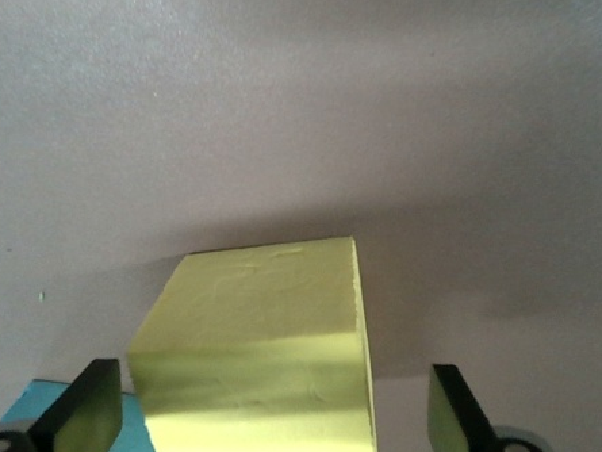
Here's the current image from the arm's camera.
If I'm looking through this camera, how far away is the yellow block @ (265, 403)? 14.5 cm or so.
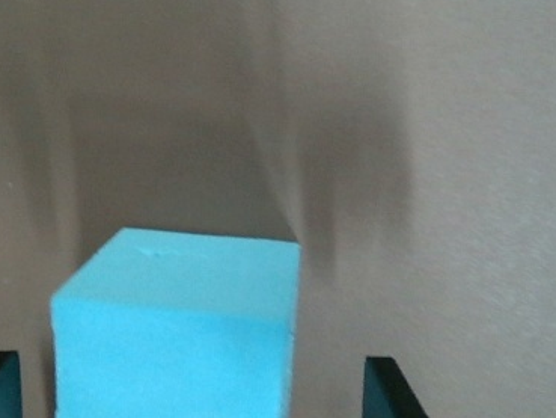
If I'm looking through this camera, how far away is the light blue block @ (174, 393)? 14.3 cm or so.
